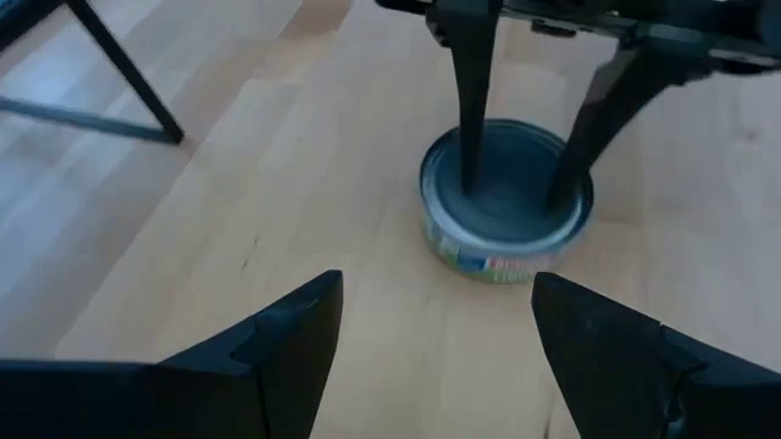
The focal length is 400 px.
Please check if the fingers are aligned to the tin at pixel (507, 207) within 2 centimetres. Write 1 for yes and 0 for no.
0

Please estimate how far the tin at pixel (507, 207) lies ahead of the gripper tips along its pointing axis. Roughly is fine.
The fingertips would come level with the tin at pixel (507, 207) after a forward move of 10 centimetres.

